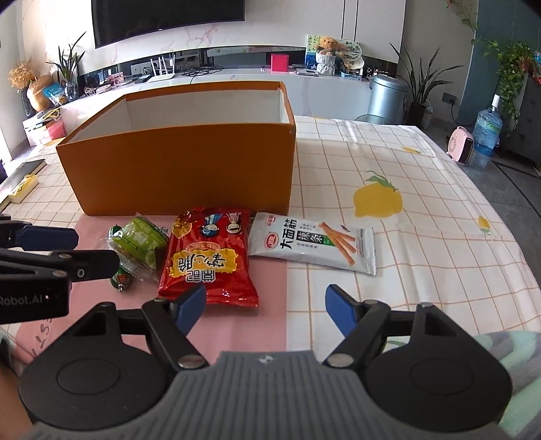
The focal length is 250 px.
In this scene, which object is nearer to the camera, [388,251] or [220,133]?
[220,133]

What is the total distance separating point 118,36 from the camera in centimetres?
121.2

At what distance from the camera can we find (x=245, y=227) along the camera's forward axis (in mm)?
264

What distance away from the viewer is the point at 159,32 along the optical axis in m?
1.320

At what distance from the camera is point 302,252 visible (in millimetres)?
250

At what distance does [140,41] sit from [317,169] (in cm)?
194.5

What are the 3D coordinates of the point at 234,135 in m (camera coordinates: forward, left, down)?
(0.228, 0.032, -0.088)

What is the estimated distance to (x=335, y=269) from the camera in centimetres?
24.8

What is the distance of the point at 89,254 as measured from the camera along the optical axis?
0.120 meters

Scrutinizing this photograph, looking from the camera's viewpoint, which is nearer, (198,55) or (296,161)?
(296,161)

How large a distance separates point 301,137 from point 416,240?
11.49 inches

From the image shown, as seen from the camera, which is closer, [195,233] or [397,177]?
[195,233]

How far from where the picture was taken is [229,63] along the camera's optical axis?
1588mm

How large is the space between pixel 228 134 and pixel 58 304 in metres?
0.199

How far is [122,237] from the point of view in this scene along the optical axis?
21.0cm

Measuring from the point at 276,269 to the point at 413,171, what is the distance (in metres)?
0.331

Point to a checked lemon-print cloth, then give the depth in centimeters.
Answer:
(406, 190), 35.4 centimeters

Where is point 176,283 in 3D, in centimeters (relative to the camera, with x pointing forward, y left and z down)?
(21.1, 8.1, 4.9)
